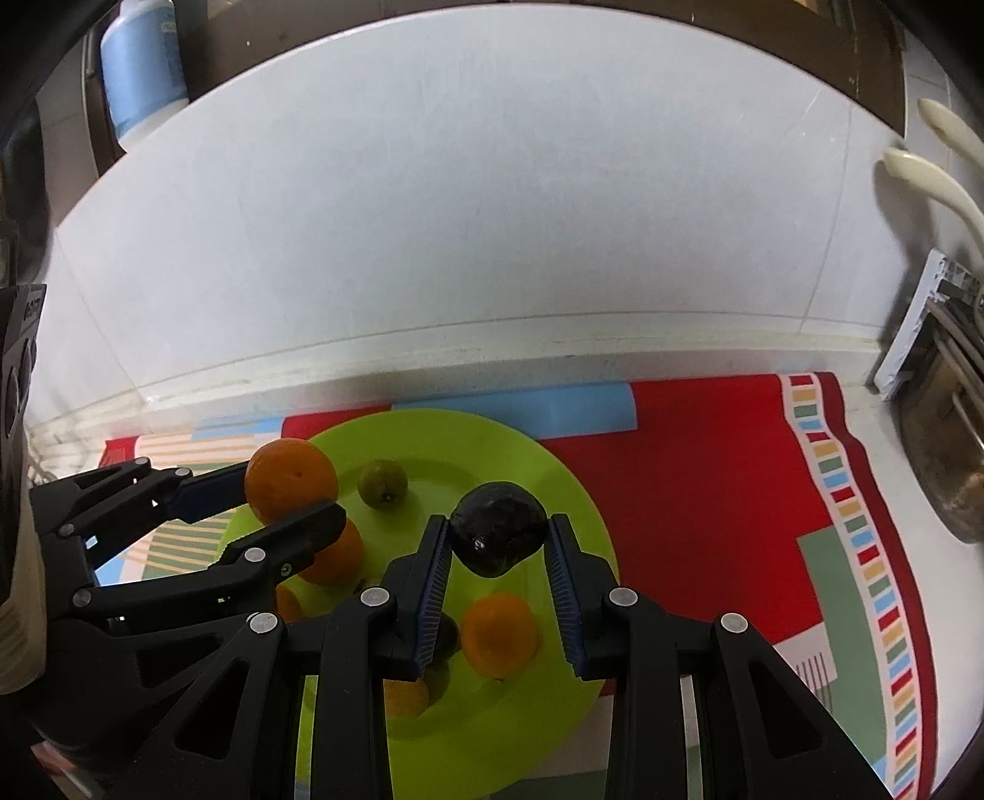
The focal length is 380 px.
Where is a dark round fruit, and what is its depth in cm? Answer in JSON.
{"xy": [500, 523], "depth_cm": 10.8}
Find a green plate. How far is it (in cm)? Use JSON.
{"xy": [483, 737], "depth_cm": 11.4}
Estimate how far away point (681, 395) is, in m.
0.23
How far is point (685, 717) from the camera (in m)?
0.12
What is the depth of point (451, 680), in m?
0.14
